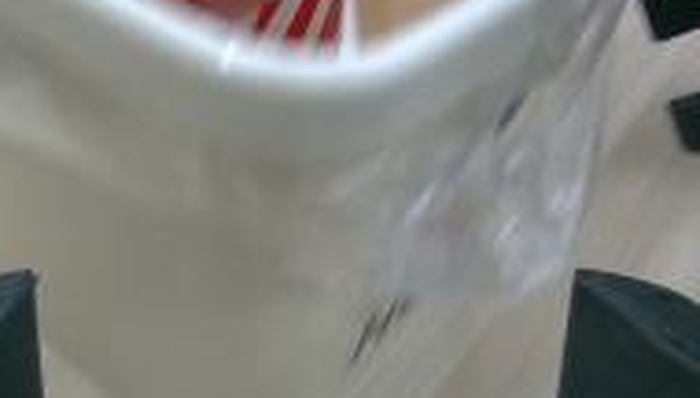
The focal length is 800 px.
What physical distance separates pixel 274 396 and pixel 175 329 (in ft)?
0.110

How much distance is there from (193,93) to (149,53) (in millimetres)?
10

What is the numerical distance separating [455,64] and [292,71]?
0.032m

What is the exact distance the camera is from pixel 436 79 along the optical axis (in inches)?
5.63

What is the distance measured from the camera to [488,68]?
0.159 meters

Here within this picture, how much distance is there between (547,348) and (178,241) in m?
0.167

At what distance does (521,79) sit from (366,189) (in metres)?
0.049

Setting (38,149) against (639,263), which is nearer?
(38,149)

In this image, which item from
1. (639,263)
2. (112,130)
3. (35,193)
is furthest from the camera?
(639,263)

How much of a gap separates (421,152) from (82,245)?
3.72 inches

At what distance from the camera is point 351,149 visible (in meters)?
0.140

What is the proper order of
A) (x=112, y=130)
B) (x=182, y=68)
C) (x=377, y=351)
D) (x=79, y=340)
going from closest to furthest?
(x=182, y=68) < (x=112, y=130) < (x=79, y=340) < (x=377, y=351)

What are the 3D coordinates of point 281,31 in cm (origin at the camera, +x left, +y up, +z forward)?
(1.6, 3.8, 18.7)

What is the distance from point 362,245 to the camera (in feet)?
0.533

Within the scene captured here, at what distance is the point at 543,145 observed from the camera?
8.07 inches

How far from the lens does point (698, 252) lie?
34.3 cm

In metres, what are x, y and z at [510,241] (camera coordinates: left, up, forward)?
(-0.038, -0.011, 0.200)

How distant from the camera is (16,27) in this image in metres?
0.152

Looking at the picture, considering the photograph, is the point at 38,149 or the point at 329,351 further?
the point at 329,351

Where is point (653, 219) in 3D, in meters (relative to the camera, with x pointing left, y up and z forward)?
(-0.125, -0.009, 0.354)

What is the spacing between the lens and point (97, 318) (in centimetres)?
21.9

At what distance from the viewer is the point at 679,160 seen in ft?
1.268

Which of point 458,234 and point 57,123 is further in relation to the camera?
point 458,234
